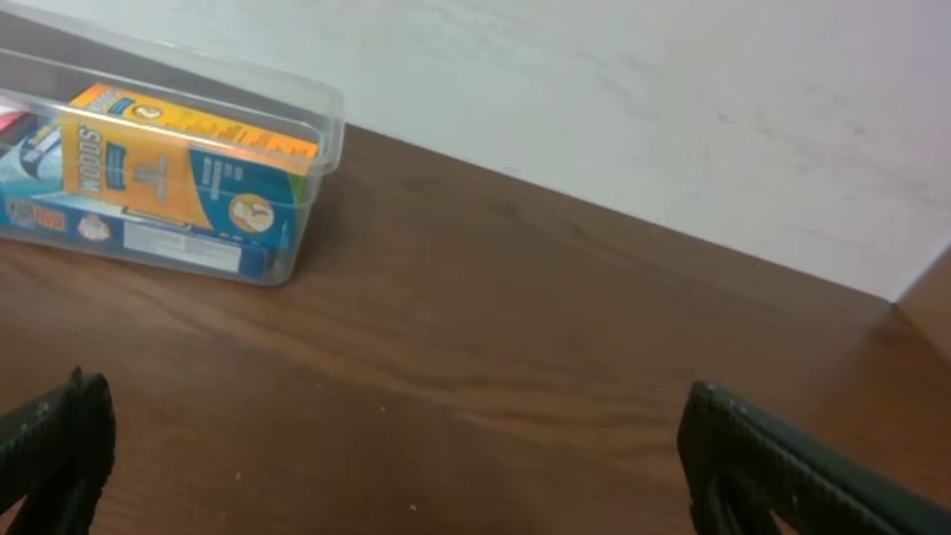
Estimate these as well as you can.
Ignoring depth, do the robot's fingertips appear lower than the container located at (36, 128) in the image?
Yes.
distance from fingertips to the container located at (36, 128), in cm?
The gap is 29.2 cm.
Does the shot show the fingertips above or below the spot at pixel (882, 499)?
The fingertips appear above the spot at pixel (882, 499) in the shot.
